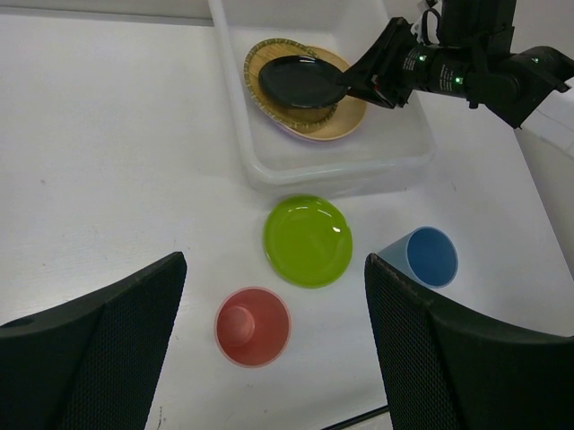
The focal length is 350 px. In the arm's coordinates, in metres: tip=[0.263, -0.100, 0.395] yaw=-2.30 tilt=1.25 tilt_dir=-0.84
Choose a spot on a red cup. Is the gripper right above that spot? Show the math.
Red cup: at (252, 320)
Where the gripper would land: (199, 318)
Error right in the image ≈ 0.068 m
Error up in the image ≈ -0.002 m
Image right, in the arm's axes = (cos(yaw), sin(yaw)) = (cos(-2.30), sin(-2.30)) = (-0.666, -0.746)
Image up, in the arm's axes = (-sin(yaw), cos(yaw)) = (0.746, -0.666)
Move = error right * image right + error up * image up = 0.068 * (-0.666, -0.746) + (-0.002) * (0.746, -0.666) = (-0.047, -0.049) m
Target = tip + move = (0.263, -0.100) + (-0.047, -0.049) = (0.216, -0.149) m
Length of the move = sqrt((-0.047)^2 + (-0.049)^2) = 0.068 m
Lined up (within 0.02 m)? 0.068 >= 0.02, so no
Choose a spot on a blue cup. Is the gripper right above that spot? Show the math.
Blue cup: at (425, 254)
Where the gripper would land: (199, 318)
Error right in the image ≈ 0.320 m
Error up in the image ≈ 0.097 m
Image right, in the arm's axes = (cos(yaw), sin(yaw)) = (cos(-2.30), sin(-2.30)) = (-0.666, -0.746)
Image up, in the arm's axes = (-sin(yaw), cos(yaw)) = (0.746, -0.666)
Move = error right * image right + error up * image up = 0.320 * (-0.666, -0.746) + 0.097 * (0.746, -0.666) = (-0.141, -0.303) m
Target = tip + move = (0.263, -0.100) + (-0.141, -0.303) = (0.122, -0.403) m
Length of the move = sqrt((-0.141)^2 + (-0.303)^2) = 0.334 m
Lined up (within 0.02 m)? 0.334 >= 0.02, so no
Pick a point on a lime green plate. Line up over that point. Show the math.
Lime green plate: at (308, 239)
Where the gripper would land: (199, 318)
Error right in the image ≈ 0.159 m
Error up in the image ≈ 0.127 m
Image right, in the arm's axes = (cos(yaw), sin(yaw)) = (cos(-2.30), sin(-2.30)) = (-0.666, -0.746)
Image up, in the arm's axes = (-sin(yaw), cos(yaw)) = (0.746, -0.666)
Move = error right * image right + error up * image up = 0.159 * (-0.666, -0.746) + 0.127 * (0.746, -0.666) = (-0.011, -0.203) m
Target = tip + move = (0.263, -0.100) + (-0.011, -0.203) = (0.252, -0.303) m
Length of the move = sqrt((-0.011)^2 + (-0.203)^2) = 0.203 m
Lined up before moving (within 0.02 m)? 0.203 >= 0.02, so no
